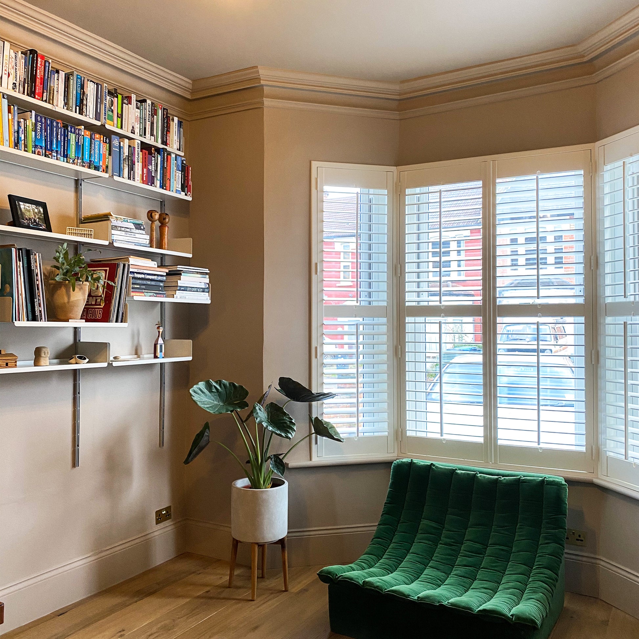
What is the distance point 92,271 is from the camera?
2.65 metres

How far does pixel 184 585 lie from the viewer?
3.02 metres

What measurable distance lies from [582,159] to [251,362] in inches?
84.1

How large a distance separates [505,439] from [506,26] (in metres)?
2.14

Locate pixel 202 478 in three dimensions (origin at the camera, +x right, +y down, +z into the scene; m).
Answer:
(-0.72, 0.98, 3.48)

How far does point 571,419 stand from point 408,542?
107 centimetres

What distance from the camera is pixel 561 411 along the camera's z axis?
301 centimetres

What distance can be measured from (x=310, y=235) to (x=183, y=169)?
84 cm

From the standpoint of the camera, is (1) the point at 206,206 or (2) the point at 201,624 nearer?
(2) the point at 201,624

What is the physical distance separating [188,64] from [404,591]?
293 cm

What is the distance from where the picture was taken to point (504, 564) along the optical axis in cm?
264

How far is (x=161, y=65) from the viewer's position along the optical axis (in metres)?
3.21

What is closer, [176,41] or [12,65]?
[12,65]

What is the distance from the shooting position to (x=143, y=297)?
2916mm

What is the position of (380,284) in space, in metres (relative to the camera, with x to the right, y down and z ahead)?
(0.37, -0.21, 3.45)

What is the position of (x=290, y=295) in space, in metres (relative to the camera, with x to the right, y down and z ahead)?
(-0.17, -0.14, 3.32)

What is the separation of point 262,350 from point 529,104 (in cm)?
207

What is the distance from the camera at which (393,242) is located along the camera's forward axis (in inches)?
136

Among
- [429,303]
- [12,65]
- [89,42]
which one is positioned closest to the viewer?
[12,65]

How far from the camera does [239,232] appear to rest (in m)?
3.37

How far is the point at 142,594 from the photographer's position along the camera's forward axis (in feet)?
9.57

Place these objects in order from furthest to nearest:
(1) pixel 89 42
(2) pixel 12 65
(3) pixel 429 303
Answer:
(3) pixel 429 303 > (1) pixel 89 42 > (2) pixel 12 65

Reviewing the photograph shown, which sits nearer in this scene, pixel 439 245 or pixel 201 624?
pixel 201 624
